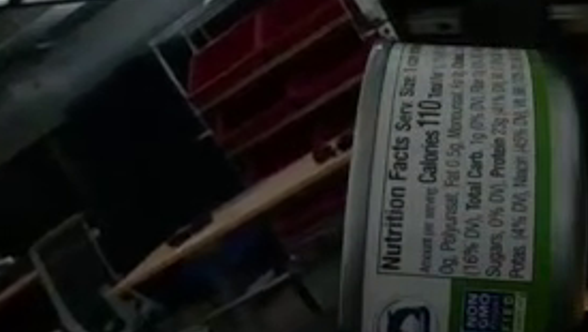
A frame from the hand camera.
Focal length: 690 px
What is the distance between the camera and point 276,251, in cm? around 353.7 centimetres
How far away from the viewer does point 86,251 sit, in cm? around 363.5 centimetres
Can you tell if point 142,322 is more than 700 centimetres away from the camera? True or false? false
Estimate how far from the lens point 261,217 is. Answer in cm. around 301.5 centimetres
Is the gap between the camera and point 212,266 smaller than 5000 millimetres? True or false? true
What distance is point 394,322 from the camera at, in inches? around 3.9 inches
